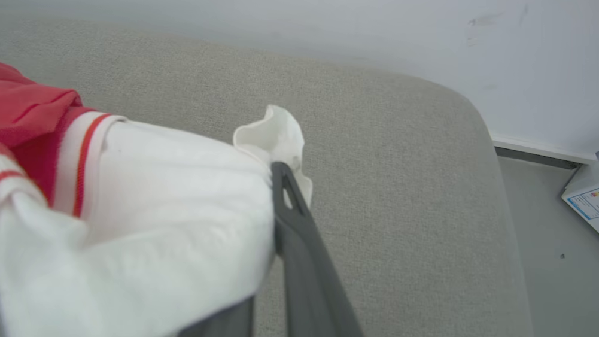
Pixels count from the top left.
Prompt: Tell me: the spot at pixel 45,58 or the spot at pixel 477,125, which is nearer the camera? Format: JSON
Response: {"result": "spot at pixel 45,58"}

Prompt: Tell me: the spot at pixel 213,121 or the spot at pixel 327,97, which is nearer the camera? Format: JSON
Response: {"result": "spot at pixel 213,121"}

Prompt: For this image, determine the depth of the spot at pixel 474,225. Report lengths in centimetres. Format: JSON
Response: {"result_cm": 34.8}

Prompt: How far back from the lens is the spot at pixel 94,102? Report lengths in centimetres. Format: JSON
Response: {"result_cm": 31.4}

Prompt: what is distance between the spot at pixel 45,58 and the spot at pixel 474,225
Report lengths in centimetres. Format: JSON
Response: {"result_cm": 56.6}

Prompt: What distance separates the spot at pixel 477,125 from the spot at pixel 94,102? Report lengths in centimetres. Format: JSON
Response: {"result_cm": 50.2}

Prompt: In this photo, does the spot at pixel 327,94 lie less than 80 centimetres from the point the shot was taken from? Format: JSON
Response: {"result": true}

